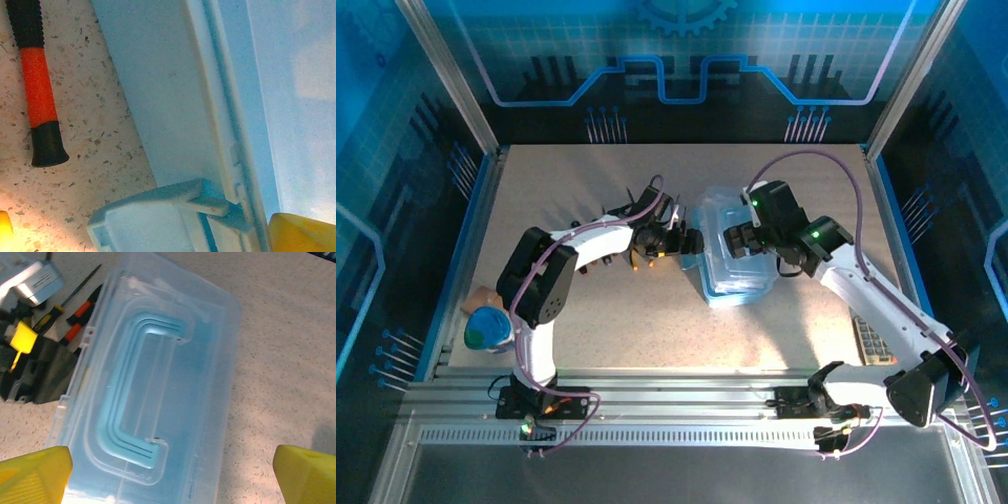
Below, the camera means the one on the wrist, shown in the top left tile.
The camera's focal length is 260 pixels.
Prompt: Describe the move, relative to the hand, that would put the fingertips at the flipped-out latch seen at [154, 235]. Measure in cm.
Response: 0.7 to the right; 1.3 down; 0.8 forward

